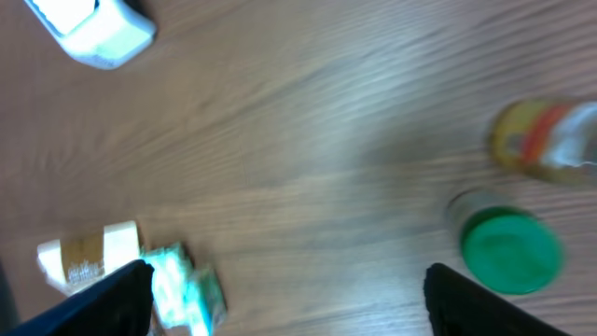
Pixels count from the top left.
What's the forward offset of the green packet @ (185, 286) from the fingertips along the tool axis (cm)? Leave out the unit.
20.4
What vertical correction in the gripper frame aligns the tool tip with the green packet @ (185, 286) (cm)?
21.8 down
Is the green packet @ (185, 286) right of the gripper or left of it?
left
